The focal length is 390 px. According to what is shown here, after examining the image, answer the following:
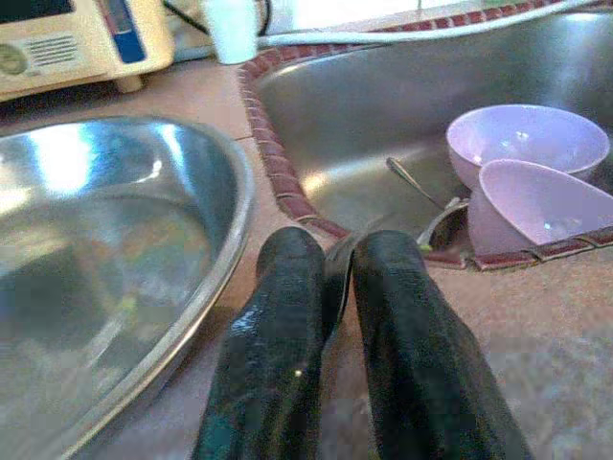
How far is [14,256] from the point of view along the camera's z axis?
161 millimetres

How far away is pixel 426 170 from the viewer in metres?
0.42

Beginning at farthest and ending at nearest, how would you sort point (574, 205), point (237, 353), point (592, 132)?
point (592, 132)
point (574, 205)
point (237, 353)

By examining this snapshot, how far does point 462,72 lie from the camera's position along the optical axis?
41.7cm

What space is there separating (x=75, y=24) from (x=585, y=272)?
31.7cm

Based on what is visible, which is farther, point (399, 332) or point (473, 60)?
point (473, 60)

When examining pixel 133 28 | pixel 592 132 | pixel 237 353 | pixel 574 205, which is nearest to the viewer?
pixel 237 353

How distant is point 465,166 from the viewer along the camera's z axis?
0.37 m

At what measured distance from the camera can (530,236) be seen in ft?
0.73

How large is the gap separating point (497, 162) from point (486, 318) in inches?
8.82

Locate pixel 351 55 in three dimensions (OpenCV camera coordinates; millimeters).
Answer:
(42, -177, 383)

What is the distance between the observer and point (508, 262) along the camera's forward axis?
0.418ft

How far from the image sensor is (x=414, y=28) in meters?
0.40

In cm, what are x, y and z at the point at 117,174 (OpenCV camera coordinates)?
(-8.6, -2.6, 17.2)

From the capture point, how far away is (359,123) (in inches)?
16.49

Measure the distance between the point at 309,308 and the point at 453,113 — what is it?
43.5cm

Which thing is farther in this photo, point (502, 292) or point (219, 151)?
point (219, 151)

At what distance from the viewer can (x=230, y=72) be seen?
1.095 ft

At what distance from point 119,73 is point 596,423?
32.1cm

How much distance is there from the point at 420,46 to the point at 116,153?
336mm

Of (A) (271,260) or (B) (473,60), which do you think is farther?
(B) (473,60)

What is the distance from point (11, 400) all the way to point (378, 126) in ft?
1.28

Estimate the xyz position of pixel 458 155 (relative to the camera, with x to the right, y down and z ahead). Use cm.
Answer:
(14.3, -7.4, 37.0)
